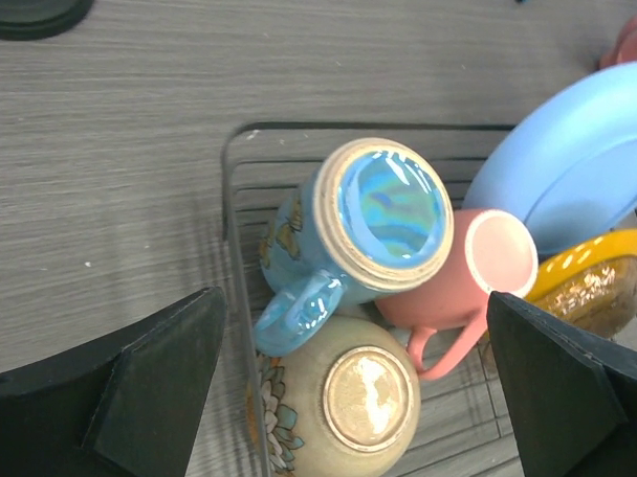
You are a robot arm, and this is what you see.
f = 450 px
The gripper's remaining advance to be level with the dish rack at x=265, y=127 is 22.9 cm.
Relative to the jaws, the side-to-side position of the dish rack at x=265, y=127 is 7.6 cm to the left.
